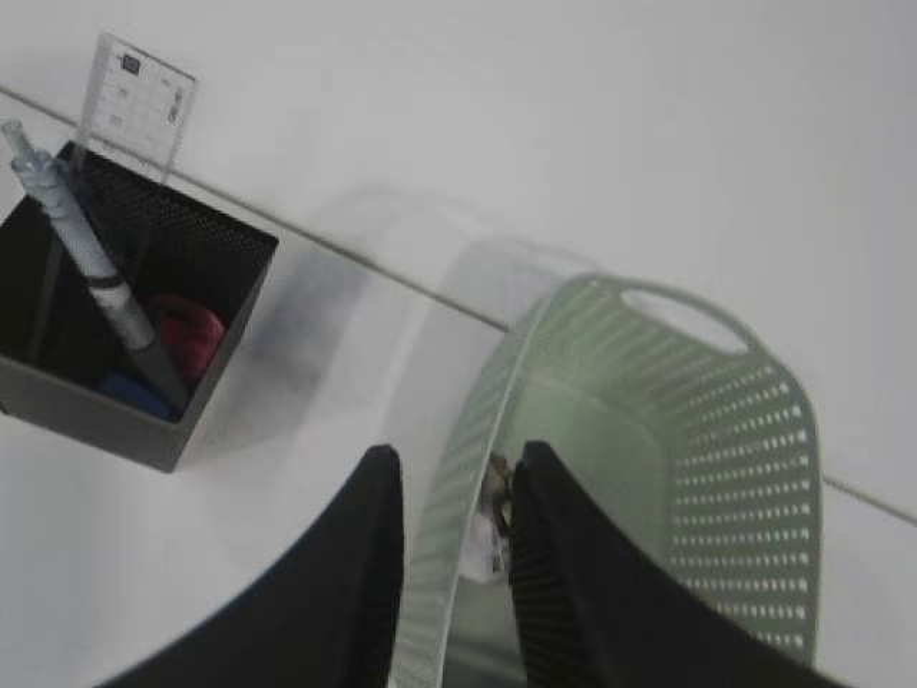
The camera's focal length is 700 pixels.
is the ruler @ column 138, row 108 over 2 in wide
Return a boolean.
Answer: false
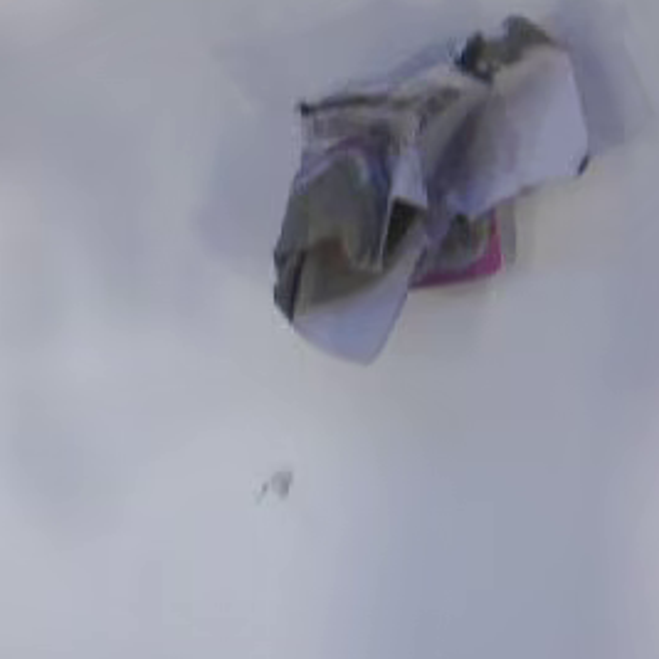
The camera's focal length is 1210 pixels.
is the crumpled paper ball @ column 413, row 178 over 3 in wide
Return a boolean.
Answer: false
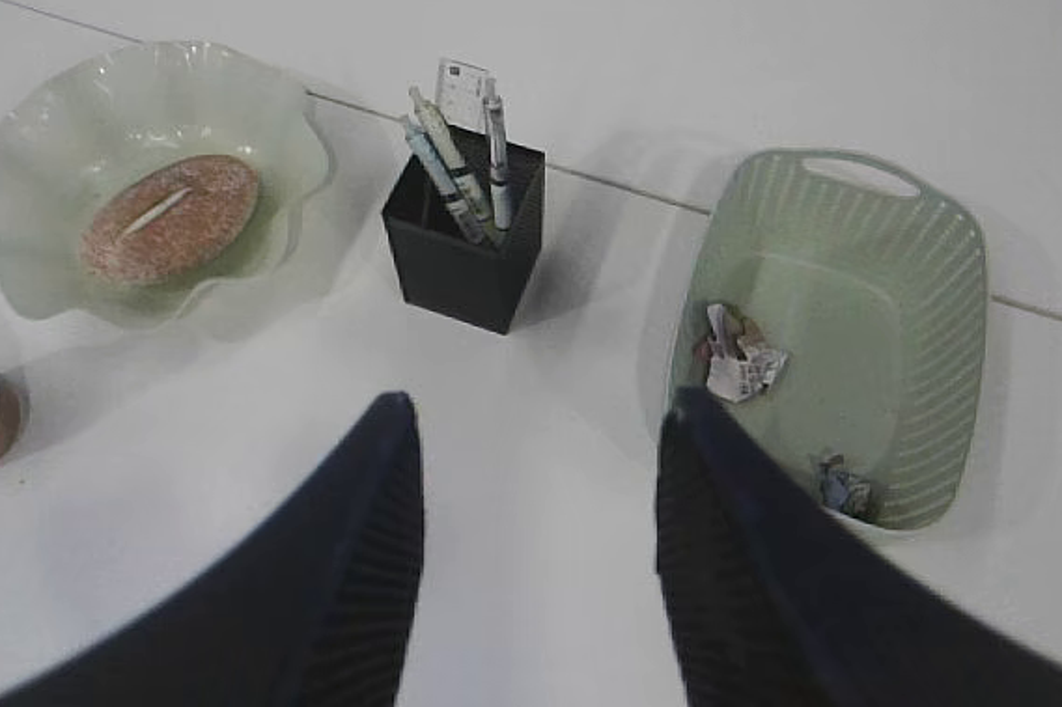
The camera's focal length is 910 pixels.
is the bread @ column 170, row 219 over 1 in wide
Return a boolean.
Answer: true
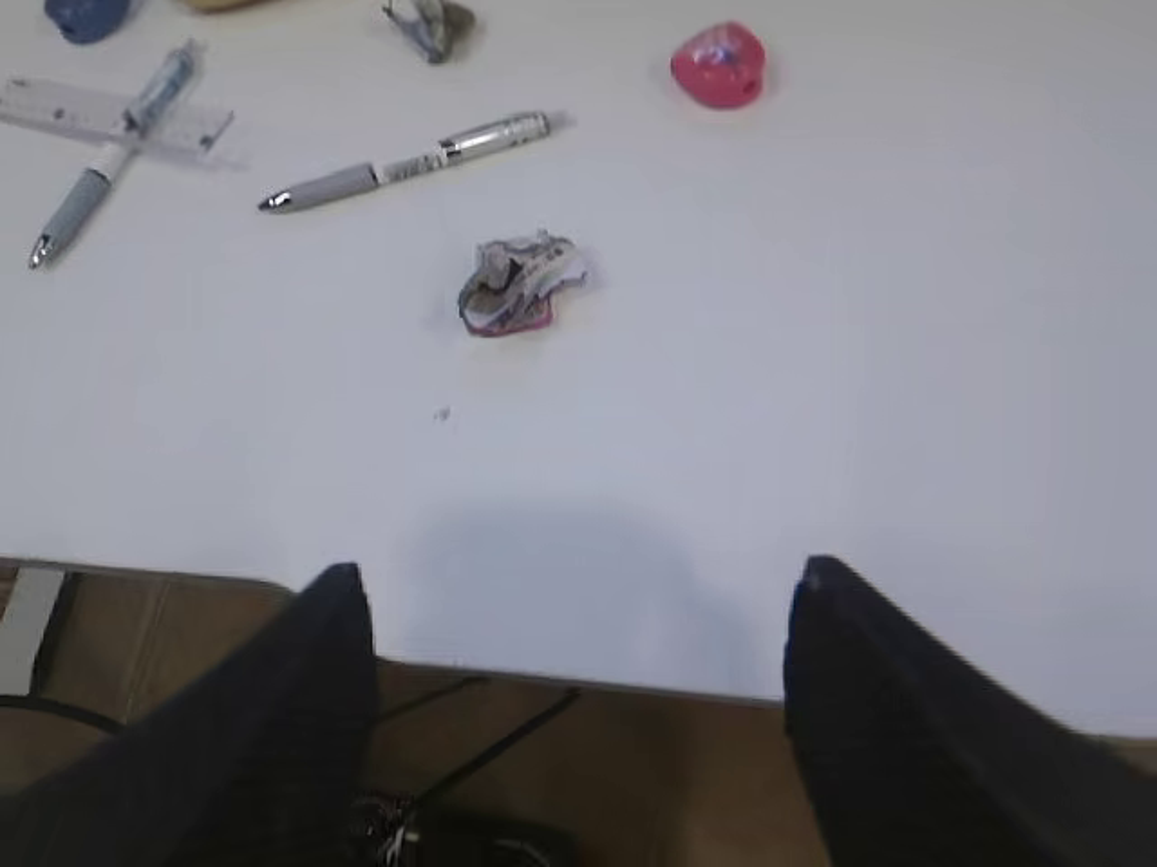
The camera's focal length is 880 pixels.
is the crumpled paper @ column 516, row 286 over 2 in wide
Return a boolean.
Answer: false
